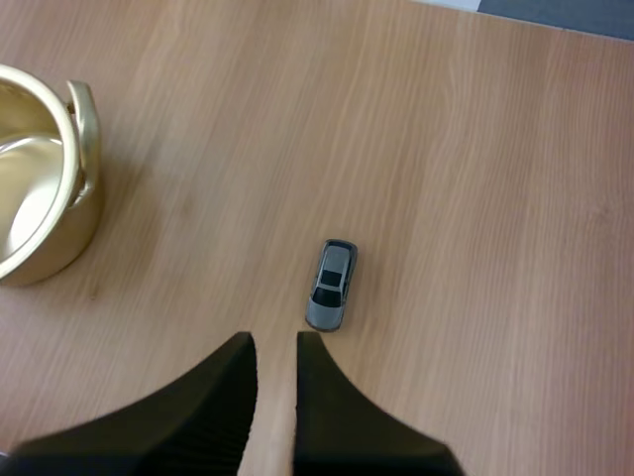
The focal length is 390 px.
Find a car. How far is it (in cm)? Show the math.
Pixel: (331, 285)
Edges: (314, 281), (348, 289)
Span in pixels = sqrt((348 - 314)**2 + (289 - 281)**2) = 35 px
True span ~ 2.5 cm
Distance = focal length * true span / span in pixels = 390 * 2.5 / 35 = 27.9 cm
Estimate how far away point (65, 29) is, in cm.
35.7
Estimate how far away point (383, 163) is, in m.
0.316
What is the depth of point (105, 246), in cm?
30.6
